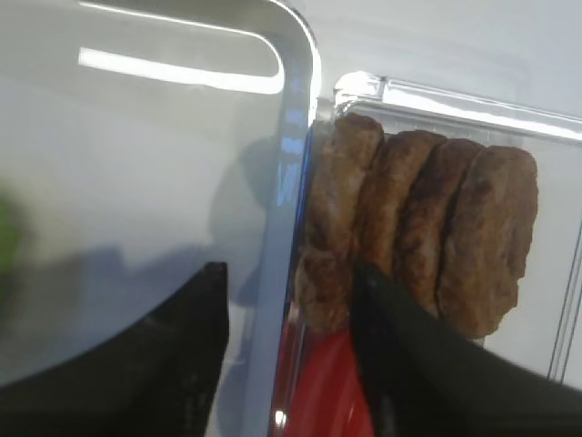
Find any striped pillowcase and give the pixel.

I can't find the striped pillowcase in this picture.

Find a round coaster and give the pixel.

This image doesn't seem to have a round coaster in it.

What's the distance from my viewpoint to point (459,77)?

23.7 cm

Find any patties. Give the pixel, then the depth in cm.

(427,236), 17.6 cm

